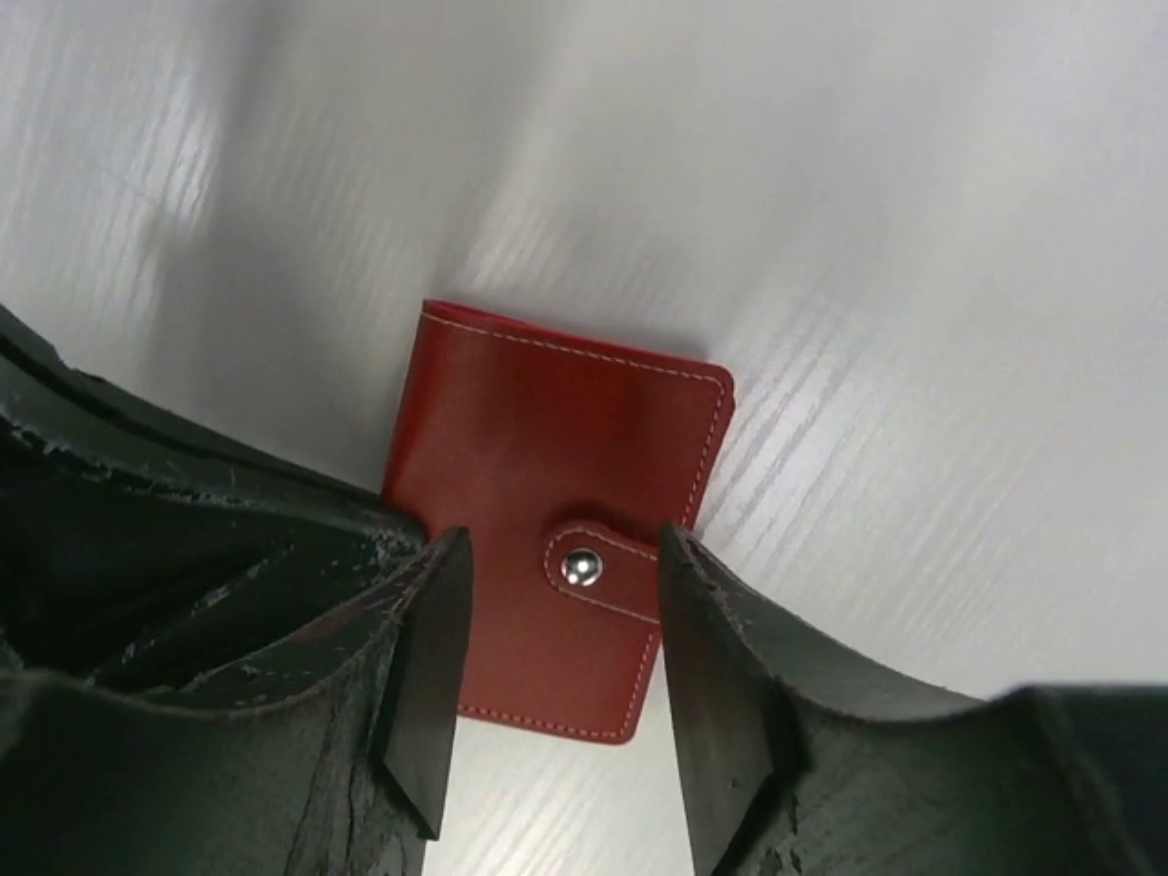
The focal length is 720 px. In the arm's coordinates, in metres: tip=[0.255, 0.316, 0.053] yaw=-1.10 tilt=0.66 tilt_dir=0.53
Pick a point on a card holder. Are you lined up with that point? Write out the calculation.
Card holder: pixel (531, 440)
Going straight down, the gripper lands at: (571, 506)
Error right in the image ~ -0.009 m
Error up in the image ~ 0.016 m
Image right, in the arm's axes = (cos(yaw), sin(yaw)) = (cos(-1.10), sin(-1.10)) = (0.454, -0.891)
Image up, in the arm's axes = (-sin(yaw), cos(yaw)) = (0.891, 0.454)
Move = error right * image right + error up * image up = -0.009 * (0.454, -0.891) + 0.016 * (0.891, 0.454) = (0.010, 0.015) m
Target = tip + move = (0.255, 0.316) + (0.010, 0.015) = (0.265, 0.331) m
Length of the move = sqrt(0.010**2 + 0.015**2) = 0.018 m
Lined up (within 0.02 m)? 0.018 < 0.02, so yes
